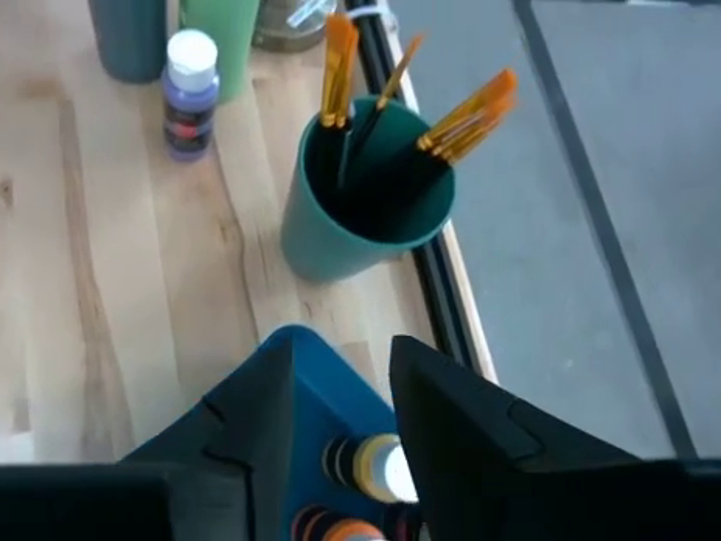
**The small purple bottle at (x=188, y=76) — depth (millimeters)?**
282 millimeters

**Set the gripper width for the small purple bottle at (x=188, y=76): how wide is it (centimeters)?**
3.0 centimeters

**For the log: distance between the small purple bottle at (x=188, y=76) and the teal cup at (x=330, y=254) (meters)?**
0.126 meters

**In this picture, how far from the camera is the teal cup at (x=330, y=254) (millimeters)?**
281 millimeters

